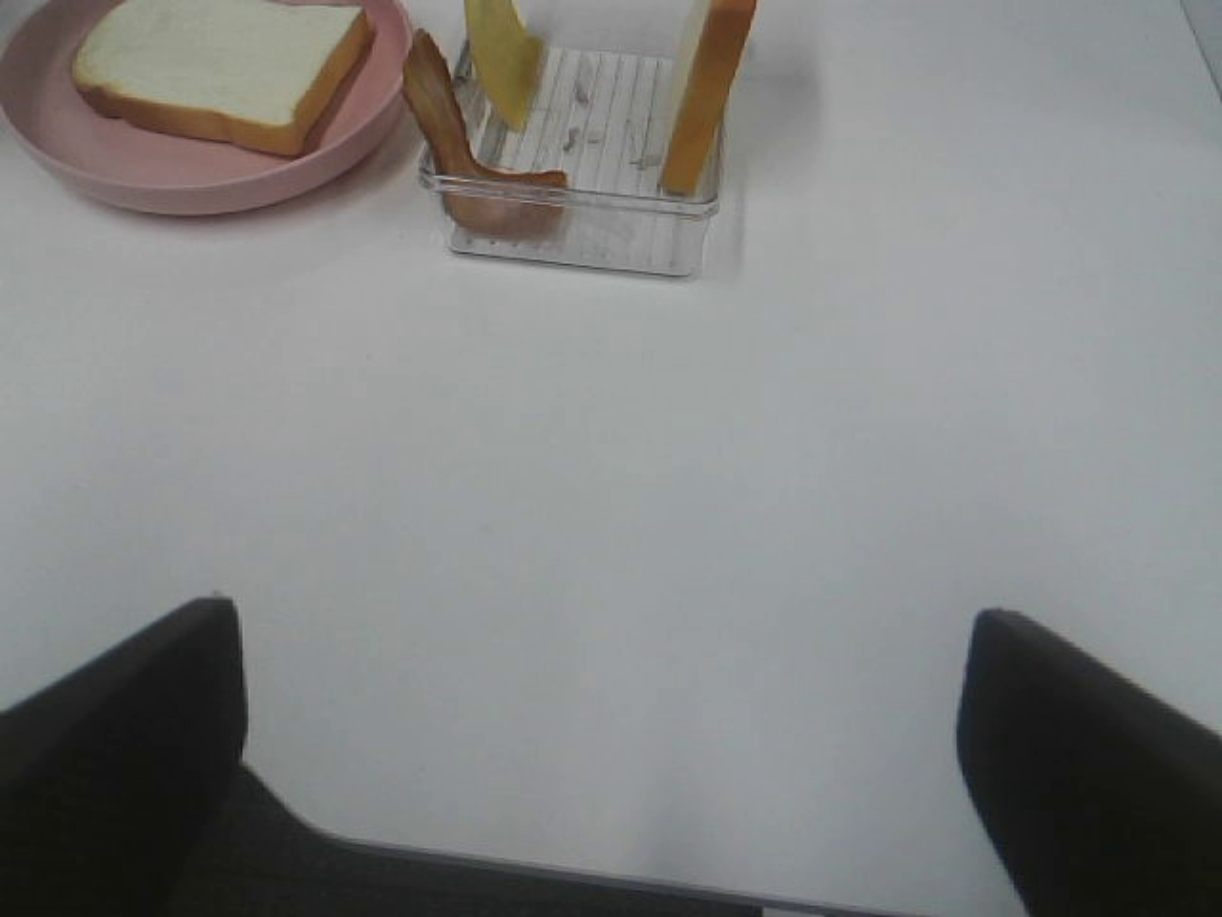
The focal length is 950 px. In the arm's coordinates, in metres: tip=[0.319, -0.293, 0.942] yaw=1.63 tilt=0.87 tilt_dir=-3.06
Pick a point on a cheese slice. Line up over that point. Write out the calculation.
Cheese slice: at (694, 113)
Where the gripper would land: (612, 846)
Offset right in the image ≈ 0.039 m
Offset up in the image ≈ 0.304 m
Image right, in the arm's axes = (cos(yaw), sin(yaw)) = (cos(1.63), sin(1.63)) = (-0.059, 0.998)
Image up, in the arm's axes = (-sin(yaw), cos(yaw)) = (-0.998, -0.059)
Move = offset right · image right + offset up · image up = 0.039 · (-0.059, 0.998) + 0.304 · (-0.998, -0.059) = (-0.306, 0.021) m
New position = tip + move = (0.319, -0.293) + (-0.306, 0.021) = (0.013, -0.272) m
Distance to move = √((-0.306)² + 0.021²) = 0.307 m
Lined up already (within 0.02 m)? 0.307 ≥ 0.02, so no
